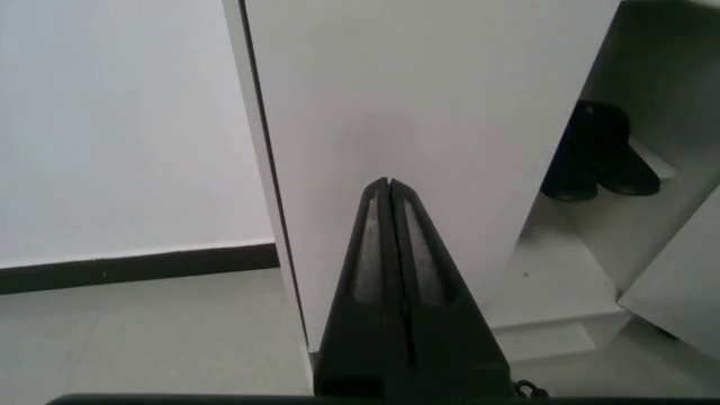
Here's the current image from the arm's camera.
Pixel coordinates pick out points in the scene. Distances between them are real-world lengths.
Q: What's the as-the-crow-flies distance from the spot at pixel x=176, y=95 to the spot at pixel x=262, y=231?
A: Approx. 29.6 centimeters
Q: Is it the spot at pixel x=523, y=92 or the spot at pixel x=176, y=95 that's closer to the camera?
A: The spot at pixel x=523, y=92
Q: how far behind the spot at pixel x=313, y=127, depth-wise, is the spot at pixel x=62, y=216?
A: Approx. 37.5 centimeters
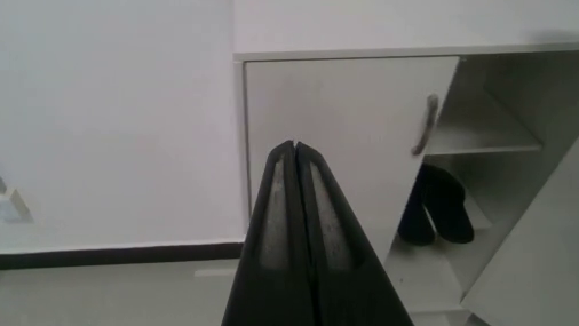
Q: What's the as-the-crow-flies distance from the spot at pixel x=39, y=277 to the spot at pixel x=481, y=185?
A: Approx. 119.7 centimeters
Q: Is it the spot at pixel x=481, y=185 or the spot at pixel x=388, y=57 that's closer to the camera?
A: The spot at pixel x=388, y=57
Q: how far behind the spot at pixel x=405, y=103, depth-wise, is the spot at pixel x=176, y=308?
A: Approx. 52.5 centimeters
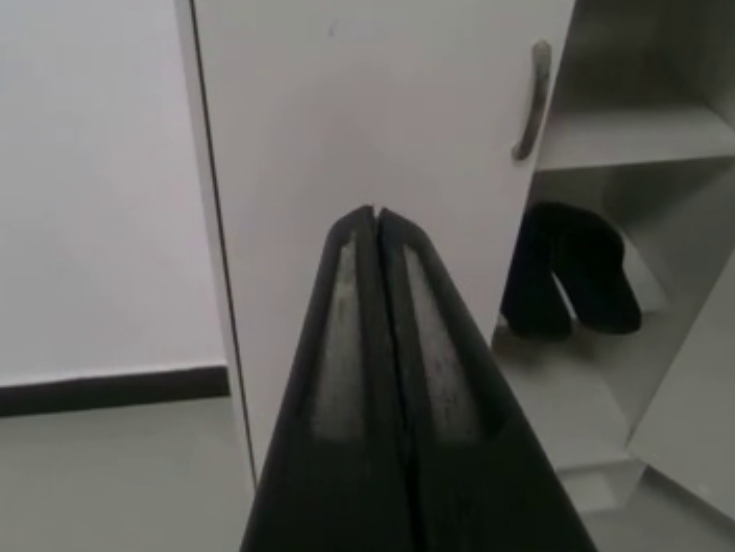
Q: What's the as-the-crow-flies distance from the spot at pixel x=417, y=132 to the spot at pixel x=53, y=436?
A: Approx. 83.9 centimeters
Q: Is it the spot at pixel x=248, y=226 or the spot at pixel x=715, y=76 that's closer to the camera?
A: The spot at pixel x=248, y=226
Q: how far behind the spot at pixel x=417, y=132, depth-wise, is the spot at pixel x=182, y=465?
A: Approx. 52.8 centimeters
